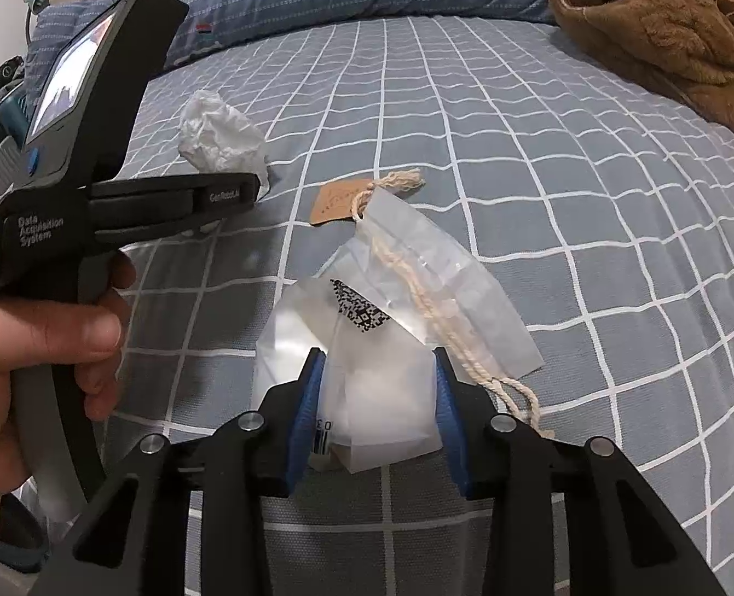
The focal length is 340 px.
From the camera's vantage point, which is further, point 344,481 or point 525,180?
point 525,180

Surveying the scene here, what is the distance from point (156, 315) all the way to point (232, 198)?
89 millimetres

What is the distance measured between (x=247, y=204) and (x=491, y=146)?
0.529 ft

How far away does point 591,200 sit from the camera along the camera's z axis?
0.160m

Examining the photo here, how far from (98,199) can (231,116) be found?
0.118 meters

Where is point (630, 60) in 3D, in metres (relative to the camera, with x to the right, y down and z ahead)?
(0.341, -0.302, 0.250)

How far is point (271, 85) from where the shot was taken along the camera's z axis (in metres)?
0.348

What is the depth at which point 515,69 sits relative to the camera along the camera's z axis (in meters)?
0.292

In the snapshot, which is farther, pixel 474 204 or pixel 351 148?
pixel 351 148

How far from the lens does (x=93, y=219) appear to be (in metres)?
0.075

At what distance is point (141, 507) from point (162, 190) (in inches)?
3.62

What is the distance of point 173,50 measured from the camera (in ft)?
1.713

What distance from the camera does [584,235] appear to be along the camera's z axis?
0.149m

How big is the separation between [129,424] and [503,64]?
1.546ft

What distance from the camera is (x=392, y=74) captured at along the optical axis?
30.9 cm

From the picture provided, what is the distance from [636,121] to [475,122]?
0.168m

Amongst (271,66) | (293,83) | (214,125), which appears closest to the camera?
(214,125)

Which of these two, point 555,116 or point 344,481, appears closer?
point 344,481

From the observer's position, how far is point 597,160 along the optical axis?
17.8 cm

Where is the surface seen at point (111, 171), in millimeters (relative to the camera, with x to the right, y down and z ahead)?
(-89, -41, 85)

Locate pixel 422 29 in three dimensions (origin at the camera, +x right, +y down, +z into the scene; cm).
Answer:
(8.9, -44.7, 42.8)

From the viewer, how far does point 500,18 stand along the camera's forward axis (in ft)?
1.523

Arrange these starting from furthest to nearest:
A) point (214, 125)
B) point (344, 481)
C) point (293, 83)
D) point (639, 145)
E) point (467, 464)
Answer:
point (293, 83)
point (639, 145)
point (214, 125)
point (344, 481)
point (467, 464)
